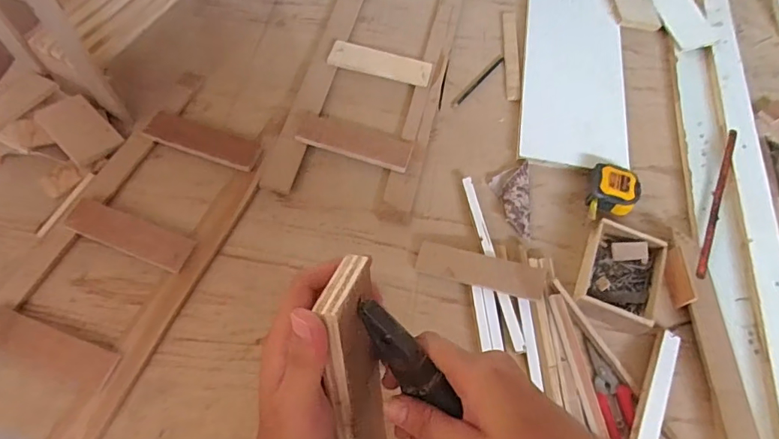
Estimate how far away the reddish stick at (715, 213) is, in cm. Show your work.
Opposite edges: (733, 129), (699, 278)
True size ≈ 25.1 cm
Apparent size = √((733 - 699)² + (278 - 129)²) = 153 px
Focal length ≈ 480 px
Depth = focal length · true size / apparent size = 480 · 25.1 / 153 = 78.7 cm
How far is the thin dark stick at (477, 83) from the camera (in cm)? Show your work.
Opposite edges: (452, 106), (503, 55)
True size ≈ 13.9 cm
Apparent size = √((503 - 452)² + (106 - 55)²) = 72 px
Depth = focal length · true size / apparent size = 480 · 13.9 / 72 = 92.7 cm
